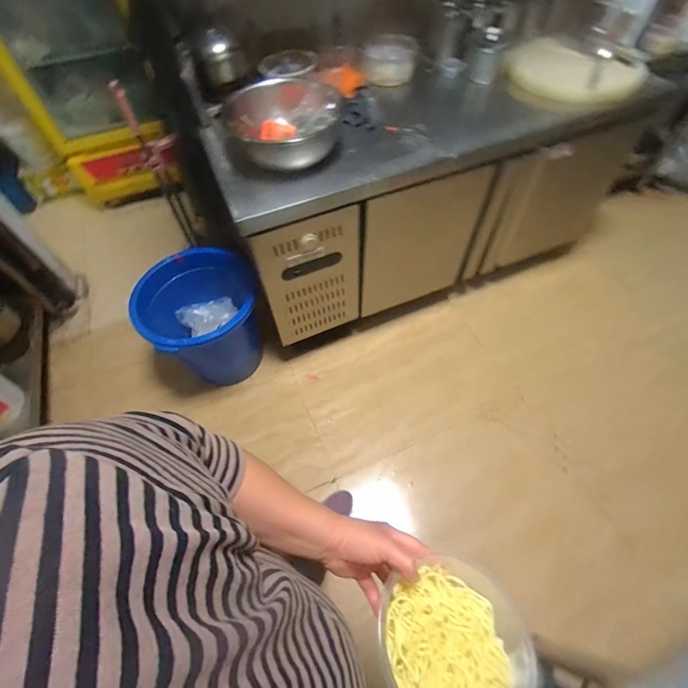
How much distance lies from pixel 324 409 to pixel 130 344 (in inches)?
38.70

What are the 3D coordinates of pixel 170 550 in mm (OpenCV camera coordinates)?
(-74, 88, 159)

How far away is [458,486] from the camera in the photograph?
1.427 metres

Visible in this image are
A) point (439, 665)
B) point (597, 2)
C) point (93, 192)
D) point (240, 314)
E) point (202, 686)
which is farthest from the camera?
point (93, 192)

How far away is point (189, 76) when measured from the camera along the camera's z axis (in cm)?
111.5

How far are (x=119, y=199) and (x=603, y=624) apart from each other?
10.104ft

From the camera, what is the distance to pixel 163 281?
1.396 m

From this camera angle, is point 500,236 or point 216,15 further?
point 500,236

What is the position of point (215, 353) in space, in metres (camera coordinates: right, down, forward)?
(-0.547, 0.041, 1.590)

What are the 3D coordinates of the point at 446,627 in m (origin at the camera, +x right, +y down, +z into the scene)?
(0.110, 0.304, 0.399)

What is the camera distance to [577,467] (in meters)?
1.431

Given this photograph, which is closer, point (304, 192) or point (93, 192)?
point (304, 192)

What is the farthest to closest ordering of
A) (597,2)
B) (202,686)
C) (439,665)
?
(597,2), (439,665), (202,686)

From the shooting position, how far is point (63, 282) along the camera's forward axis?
193.8 cm

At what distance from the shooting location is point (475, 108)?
1370mm

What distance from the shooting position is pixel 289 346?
1.596 m

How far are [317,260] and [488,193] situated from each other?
639 mm

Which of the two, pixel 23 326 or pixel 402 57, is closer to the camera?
pixel 402 57

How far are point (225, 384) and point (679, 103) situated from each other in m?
2.697

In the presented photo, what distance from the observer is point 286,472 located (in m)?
1.474

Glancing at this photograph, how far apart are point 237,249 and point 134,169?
1.155 meters

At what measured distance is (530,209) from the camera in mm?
1485

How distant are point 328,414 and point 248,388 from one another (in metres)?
0.362
